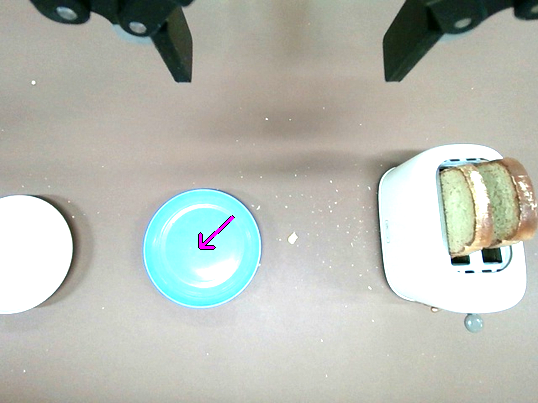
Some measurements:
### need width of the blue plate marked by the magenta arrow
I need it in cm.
The estimated width of the blue plate marked by the magenta arrow is 19.9 cm.

